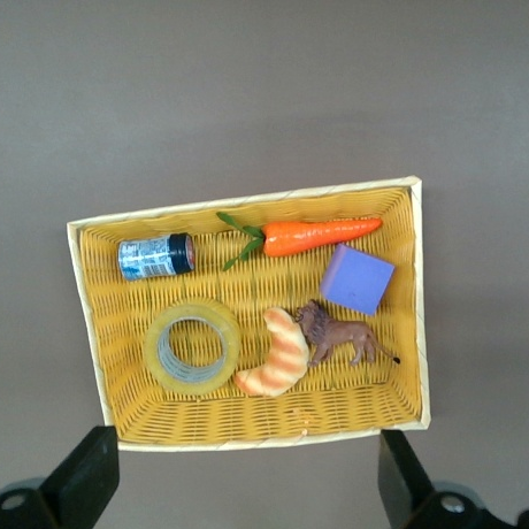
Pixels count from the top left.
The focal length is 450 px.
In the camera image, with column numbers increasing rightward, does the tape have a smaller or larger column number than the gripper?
Smaller.
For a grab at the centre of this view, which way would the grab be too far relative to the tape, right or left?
Right.
